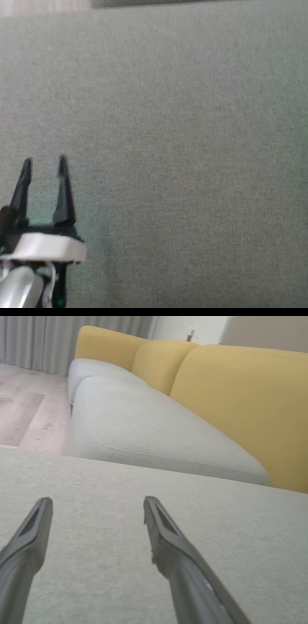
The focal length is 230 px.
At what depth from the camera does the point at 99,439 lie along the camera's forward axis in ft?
1.92

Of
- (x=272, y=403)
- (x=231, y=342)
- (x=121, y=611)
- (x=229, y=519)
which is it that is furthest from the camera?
(x=231, y=342)

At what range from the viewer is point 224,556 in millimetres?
256

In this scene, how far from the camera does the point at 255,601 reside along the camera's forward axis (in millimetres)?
218

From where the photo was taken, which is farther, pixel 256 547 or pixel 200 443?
pixel 200 443

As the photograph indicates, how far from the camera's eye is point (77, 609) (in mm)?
150

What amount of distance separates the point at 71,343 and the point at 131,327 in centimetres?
85.4

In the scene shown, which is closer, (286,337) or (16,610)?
(16,610)

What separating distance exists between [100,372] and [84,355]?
117.5cm

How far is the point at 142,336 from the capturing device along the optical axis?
3391mm

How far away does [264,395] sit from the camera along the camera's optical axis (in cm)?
92.1

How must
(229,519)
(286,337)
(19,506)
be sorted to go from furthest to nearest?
(286,337)
(229,519)
(19,506)

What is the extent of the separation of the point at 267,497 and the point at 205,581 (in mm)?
425

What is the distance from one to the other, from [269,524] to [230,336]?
67.61 inches

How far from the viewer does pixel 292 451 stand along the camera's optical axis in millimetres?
783

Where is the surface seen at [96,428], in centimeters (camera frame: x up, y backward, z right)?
(11.7, -63.3, -15.7)

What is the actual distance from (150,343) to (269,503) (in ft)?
7.19

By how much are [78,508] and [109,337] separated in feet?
8.95

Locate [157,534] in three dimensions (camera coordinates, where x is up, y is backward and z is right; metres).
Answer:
(-0.024, -0.085, 0.001)

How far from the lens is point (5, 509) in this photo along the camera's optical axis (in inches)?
7.95

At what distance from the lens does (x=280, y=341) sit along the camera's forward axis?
134.3 centimetres

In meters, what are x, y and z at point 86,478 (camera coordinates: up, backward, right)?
(-0.011, -0.309, -0.092)

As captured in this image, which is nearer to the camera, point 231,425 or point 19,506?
point 19,506
